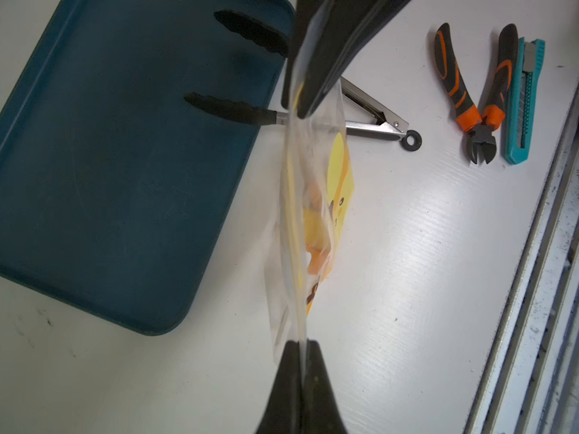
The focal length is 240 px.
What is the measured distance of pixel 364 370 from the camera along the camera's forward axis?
24.3 centimetres

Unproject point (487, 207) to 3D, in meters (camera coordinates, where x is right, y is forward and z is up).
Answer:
(0.221, 0.257, 0.010)

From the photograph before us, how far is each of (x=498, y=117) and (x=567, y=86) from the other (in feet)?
0.372

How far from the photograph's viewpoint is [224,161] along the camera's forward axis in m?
0.272

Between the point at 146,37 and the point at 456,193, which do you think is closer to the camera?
the point at 456,193

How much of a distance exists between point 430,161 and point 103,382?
0.407 m

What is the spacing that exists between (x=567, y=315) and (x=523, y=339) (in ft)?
0.178

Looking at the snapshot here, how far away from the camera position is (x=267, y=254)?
0.261m

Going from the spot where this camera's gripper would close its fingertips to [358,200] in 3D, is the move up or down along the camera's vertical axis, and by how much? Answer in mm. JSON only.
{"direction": "up", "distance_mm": 67}

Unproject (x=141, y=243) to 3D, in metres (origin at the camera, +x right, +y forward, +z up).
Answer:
(-0.155, 0.265, -0.026)

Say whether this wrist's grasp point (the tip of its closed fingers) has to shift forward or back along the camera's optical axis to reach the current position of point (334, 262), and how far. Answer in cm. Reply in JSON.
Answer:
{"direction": "forward", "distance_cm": 16.0}

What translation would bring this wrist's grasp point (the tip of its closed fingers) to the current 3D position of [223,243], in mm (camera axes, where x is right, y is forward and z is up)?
(-75, 170, 23)

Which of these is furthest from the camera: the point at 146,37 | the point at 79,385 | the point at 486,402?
the point at 146,37

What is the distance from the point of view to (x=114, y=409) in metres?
0.251

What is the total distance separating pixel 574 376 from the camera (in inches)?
8.99

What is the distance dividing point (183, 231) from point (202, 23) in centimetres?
23.4

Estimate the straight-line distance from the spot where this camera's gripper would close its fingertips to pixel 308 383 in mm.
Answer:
24

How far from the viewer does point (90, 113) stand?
0.939ft

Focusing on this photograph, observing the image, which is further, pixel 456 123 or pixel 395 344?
pixel 456 123

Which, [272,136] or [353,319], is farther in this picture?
[272,136]

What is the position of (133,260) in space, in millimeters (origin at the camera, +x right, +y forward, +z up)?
(-162, 264, -43)

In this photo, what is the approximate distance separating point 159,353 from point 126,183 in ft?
0.562

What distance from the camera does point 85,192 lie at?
274mm

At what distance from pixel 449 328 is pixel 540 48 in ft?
1.043

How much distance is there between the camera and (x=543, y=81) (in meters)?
0.272

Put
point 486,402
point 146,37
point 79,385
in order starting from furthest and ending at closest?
point 146,37
point 79,385
point 486,402

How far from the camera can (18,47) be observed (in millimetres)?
306
